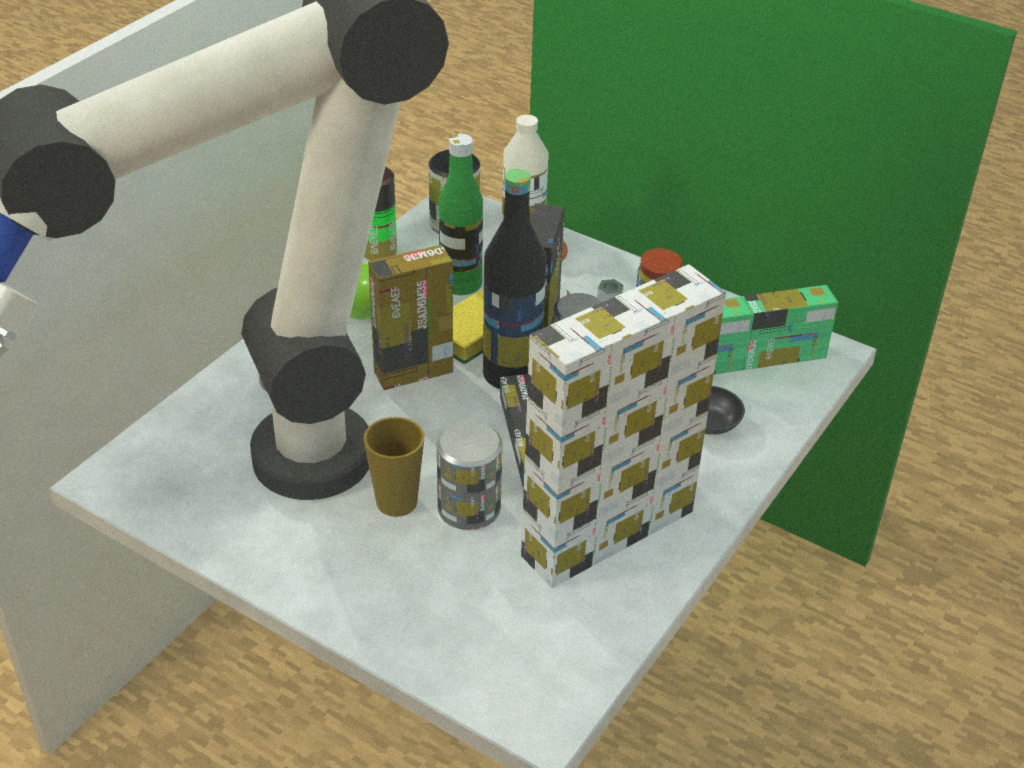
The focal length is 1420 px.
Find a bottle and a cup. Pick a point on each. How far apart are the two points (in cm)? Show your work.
Bottle: at (462, 218), depth ~ 189.2 cm
Cup: at (393, 470), depth ~ 159.4 cm
Difference in the image plane ~ 32.4 cm
Depth difference = 189.2 - 159.4 = 29.8 cm
Straight-line distance = sqrt(difference in the image plane**2 + depth difference**2) = sqrt(32.4**2 + 29.8**2) = 44.0 cm
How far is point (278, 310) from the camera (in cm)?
155.5
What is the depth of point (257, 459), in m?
1.673
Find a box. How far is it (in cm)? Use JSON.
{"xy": [775, 328], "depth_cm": 183.2}
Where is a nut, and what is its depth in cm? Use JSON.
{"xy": [609, 289], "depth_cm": 198.8}
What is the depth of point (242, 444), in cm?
174.0
